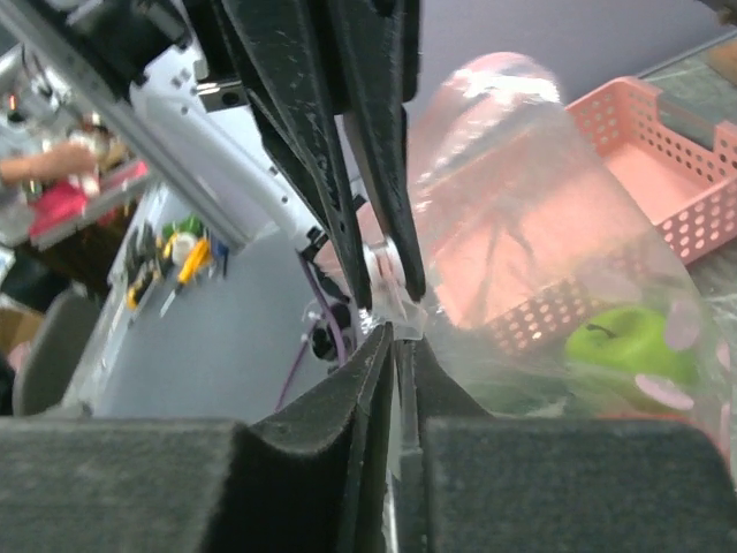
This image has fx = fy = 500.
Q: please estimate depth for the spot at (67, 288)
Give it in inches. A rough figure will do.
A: 67 in
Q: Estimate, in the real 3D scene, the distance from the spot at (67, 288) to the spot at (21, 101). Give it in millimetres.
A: 1024 mm
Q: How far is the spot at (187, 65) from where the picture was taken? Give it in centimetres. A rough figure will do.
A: 43 cm
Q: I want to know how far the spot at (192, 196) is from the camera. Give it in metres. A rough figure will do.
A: 0.77 m
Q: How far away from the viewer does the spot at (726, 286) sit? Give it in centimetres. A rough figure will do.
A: 40 cm
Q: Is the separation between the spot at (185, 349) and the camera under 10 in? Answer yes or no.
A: no
